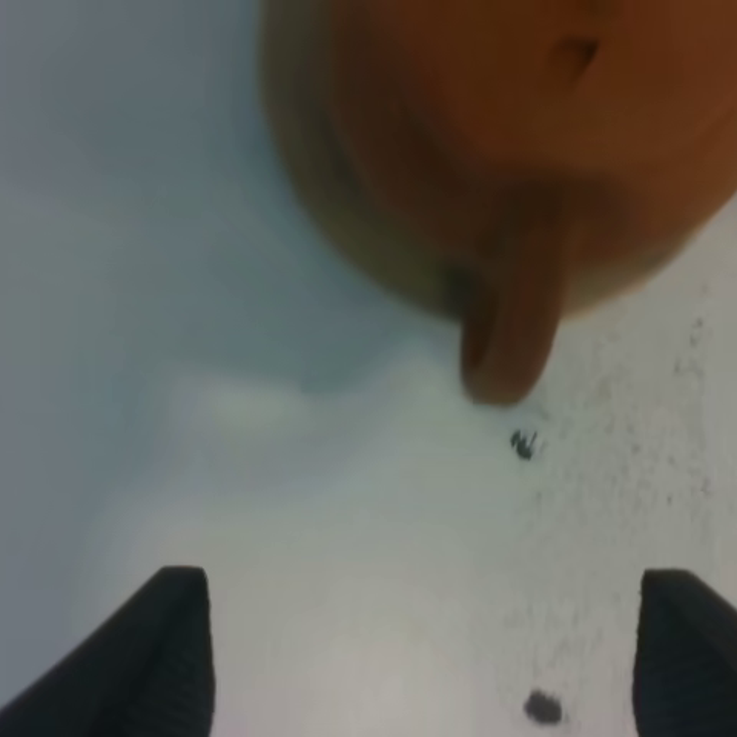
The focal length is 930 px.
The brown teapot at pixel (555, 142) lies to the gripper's right.
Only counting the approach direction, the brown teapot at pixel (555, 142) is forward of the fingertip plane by 5 cm.
